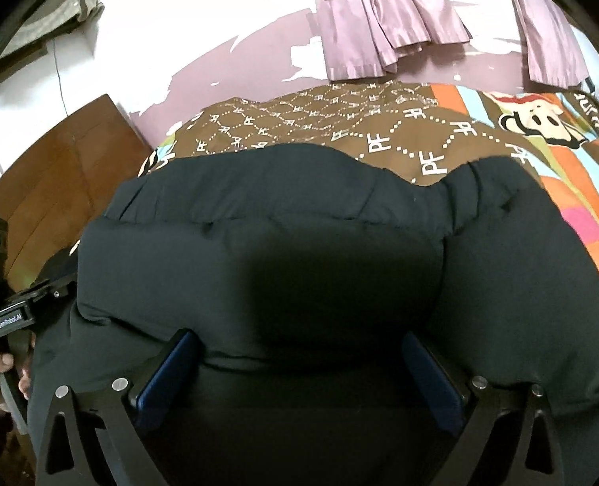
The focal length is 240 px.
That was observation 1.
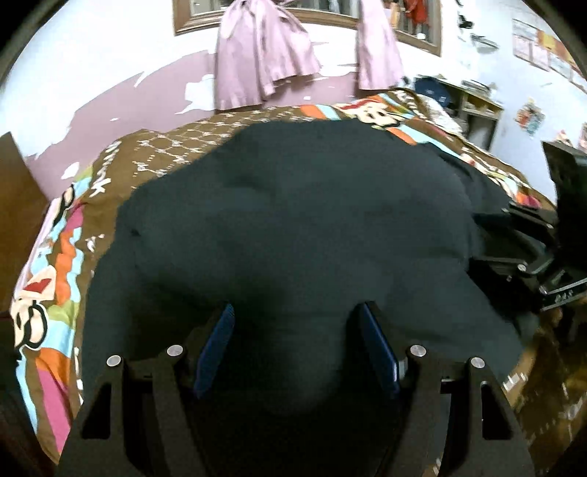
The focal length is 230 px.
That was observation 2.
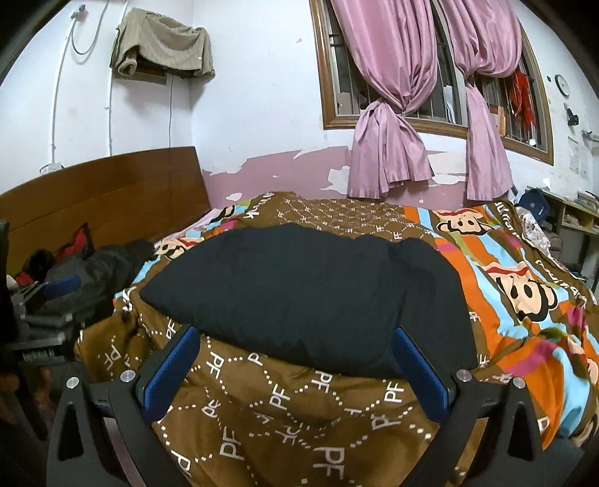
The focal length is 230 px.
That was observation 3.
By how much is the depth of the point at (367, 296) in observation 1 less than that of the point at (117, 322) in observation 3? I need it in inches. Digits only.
7.1
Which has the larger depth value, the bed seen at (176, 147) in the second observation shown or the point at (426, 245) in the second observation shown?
bed seen at (176, 147) in the second observation shown
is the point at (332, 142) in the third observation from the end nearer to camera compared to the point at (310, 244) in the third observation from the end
No
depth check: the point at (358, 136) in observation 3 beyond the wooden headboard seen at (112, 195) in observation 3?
Yes
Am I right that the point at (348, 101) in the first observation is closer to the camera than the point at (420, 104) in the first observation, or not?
No
